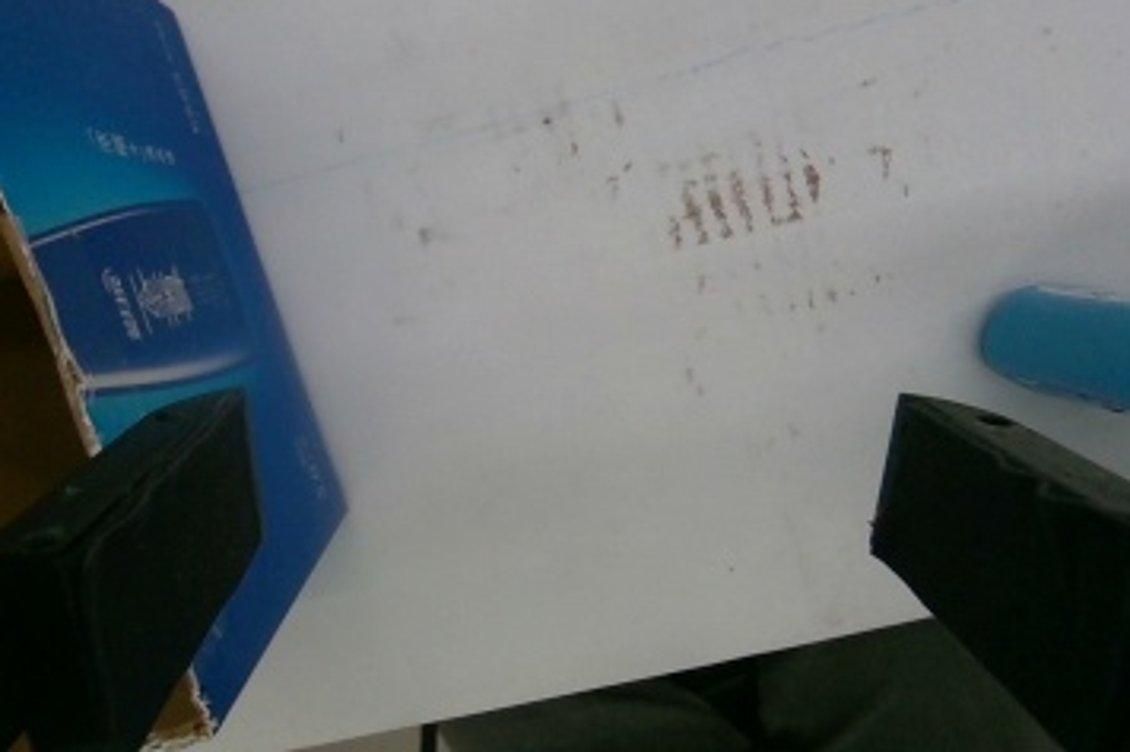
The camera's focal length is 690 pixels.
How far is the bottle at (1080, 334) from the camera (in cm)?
28.7
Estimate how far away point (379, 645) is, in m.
0.371
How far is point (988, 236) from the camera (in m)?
0.321
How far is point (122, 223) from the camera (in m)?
0.213
